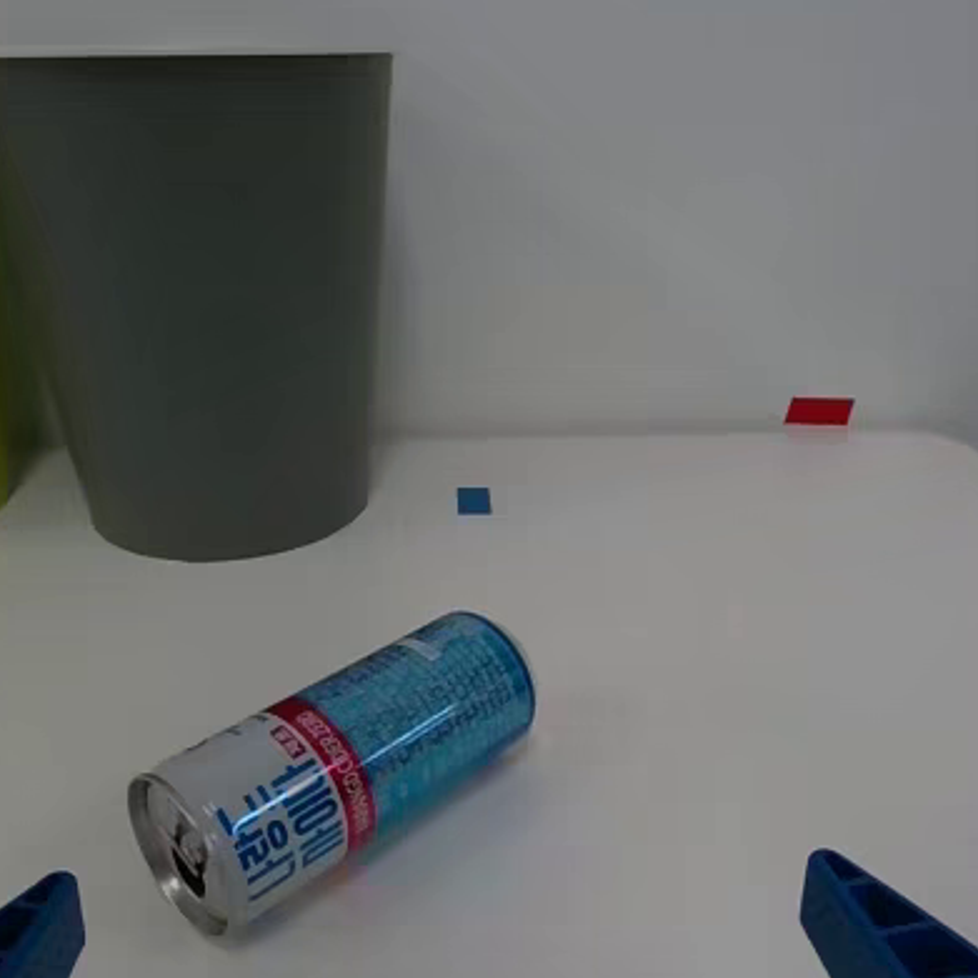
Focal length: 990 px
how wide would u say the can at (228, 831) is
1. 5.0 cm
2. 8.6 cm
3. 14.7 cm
1
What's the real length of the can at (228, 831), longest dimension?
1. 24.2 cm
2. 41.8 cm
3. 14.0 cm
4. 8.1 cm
3
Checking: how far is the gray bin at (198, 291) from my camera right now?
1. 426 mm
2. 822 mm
1
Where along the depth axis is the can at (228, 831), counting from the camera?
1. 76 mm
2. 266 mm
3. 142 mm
2
